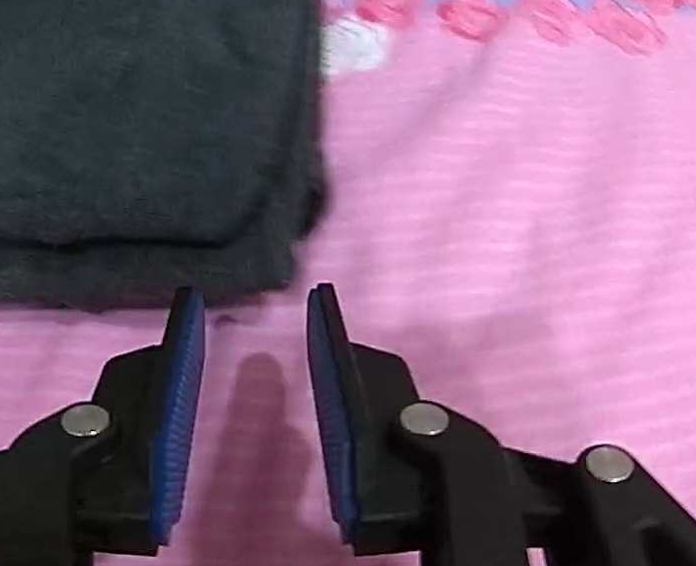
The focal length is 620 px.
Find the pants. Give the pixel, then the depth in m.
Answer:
[60,95], 0.148 m

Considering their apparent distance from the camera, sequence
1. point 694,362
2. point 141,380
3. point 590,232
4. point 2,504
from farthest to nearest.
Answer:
point 590,232, point 694,362, point 141,380, point 2,504

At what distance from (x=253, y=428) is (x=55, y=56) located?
0.125 meters

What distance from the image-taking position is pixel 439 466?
7.9 centimetres

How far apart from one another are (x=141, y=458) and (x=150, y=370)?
0.020 metres

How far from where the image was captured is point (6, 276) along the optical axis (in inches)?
5.69

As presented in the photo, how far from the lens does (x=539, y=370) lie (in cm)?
14.8

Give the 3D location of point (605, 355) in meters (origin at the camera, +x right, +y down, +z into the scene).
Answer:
(0.066, 0.021, 0.149)

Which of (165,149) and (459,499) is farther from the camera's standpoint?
(165,149)

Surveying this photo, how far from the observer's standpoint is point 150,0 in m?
0.173

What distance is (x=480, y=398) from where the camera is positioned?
14.4 cm

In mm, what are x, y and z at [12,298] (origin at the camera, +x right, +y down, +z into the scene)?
(-90, 8, 151)

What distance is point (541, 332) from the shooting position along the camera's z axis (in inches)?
6.03

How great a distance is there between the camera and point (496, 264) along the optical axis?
0.542 ft

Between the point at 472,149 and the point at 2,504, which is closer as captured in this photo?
the point at 2,504

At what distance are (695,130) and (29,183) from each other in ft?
0.689

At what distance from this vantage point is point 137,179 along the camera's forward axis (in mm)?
128

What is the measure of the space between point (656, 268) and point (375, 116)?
102mm
